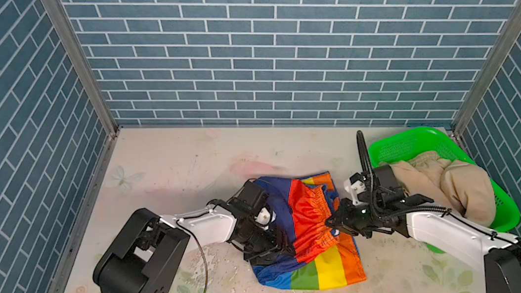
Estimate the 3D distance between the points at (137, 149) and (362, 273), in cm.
79.1
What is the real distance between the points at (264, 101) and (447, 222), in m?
0.747
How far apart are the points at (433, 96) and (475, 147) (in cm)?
21.4
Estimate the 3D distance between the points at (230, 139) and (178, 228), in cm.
70.9
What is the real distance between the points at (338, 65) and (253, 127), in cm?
36.7
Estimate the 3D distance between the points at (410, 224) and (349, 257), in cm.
30.5
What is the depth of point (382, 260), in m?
0.937
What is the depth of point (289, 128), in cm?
126.4
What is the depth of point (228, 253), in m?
0.946
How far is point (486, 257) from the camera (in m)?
0.481
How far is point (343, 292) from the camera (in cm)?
88.5
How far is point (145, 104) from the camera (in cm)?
121.6
